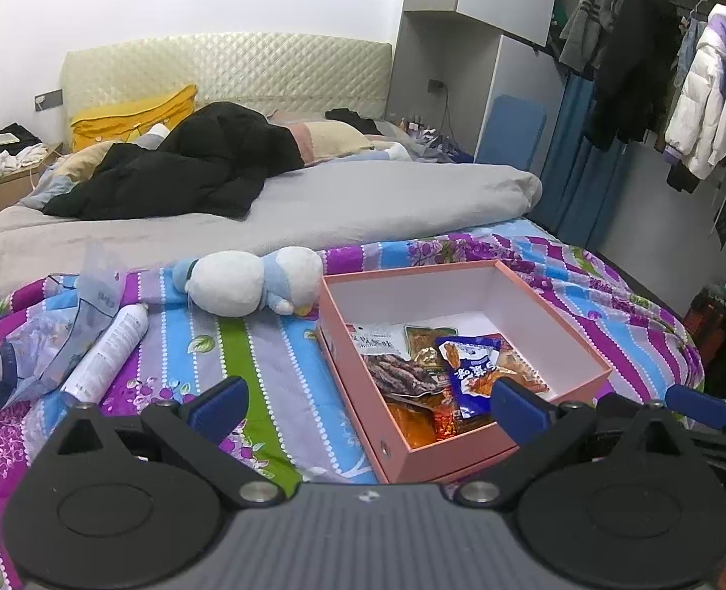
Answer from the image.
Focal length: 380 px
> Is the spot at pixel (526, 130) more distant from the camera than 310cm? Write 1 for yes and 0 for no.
0
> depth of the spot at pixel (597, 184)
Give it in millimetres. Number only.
2072
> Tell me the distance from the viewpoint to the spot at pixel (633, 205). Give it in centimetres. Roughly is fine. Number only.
197
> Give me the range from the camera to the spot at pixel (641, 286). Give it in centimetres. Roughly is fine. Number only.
203
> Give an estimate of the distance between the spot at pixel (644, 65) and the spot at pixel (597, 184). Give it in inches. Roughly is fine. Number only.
46
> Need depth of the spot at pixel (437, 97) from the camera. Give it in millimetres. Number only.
2155
